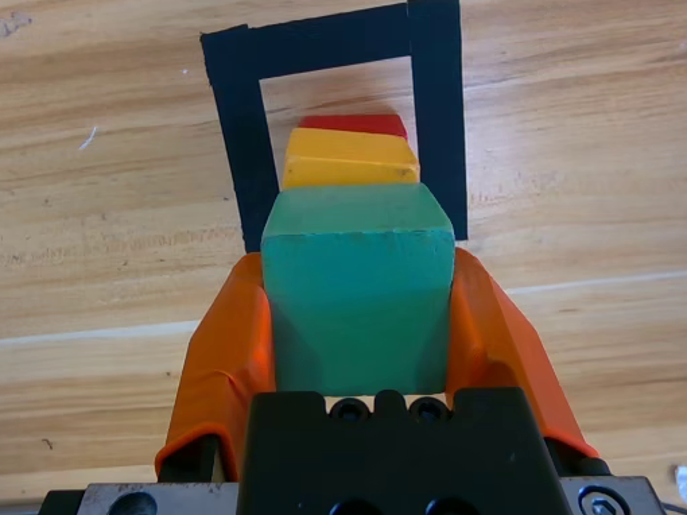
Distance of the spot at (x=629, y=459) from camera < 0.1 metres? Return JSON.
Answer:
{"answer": false}
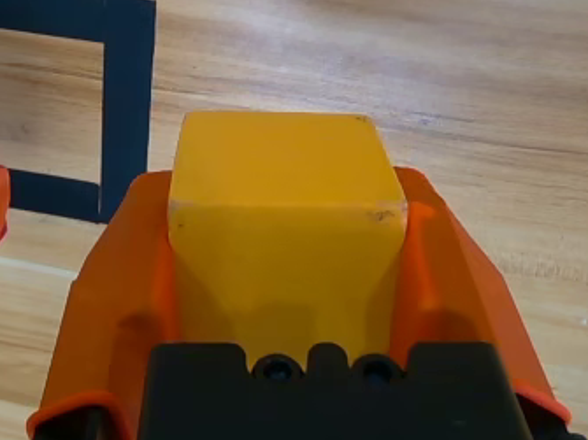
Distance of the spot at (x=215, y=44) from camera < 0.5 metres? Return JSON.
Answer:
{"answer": true}
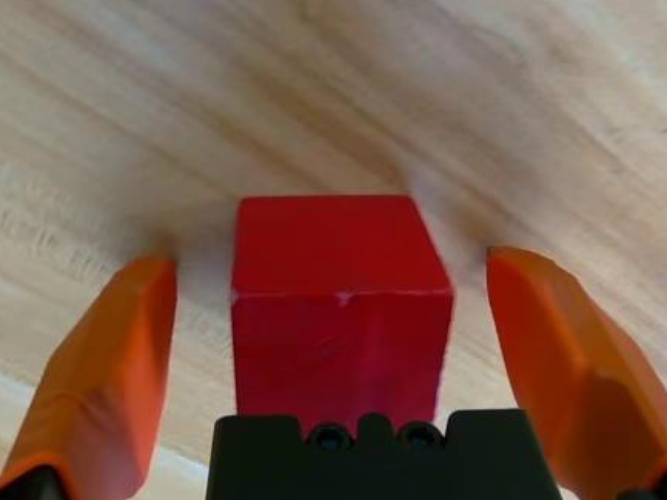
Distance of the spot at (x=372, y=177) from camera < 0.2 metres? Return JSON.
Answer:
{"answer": true}
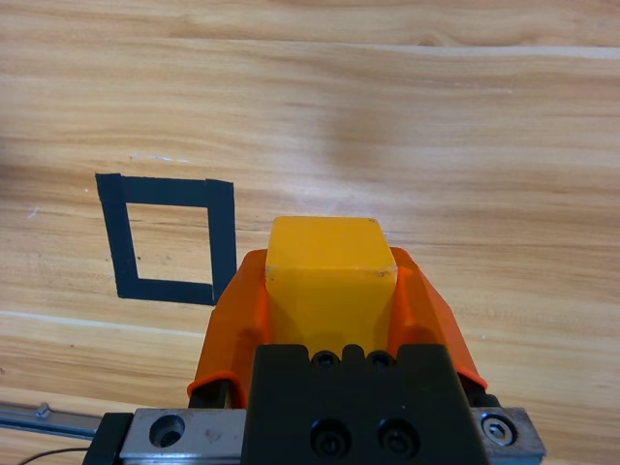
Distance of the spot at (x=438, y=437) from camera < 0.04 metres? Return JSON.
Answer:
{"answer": false}
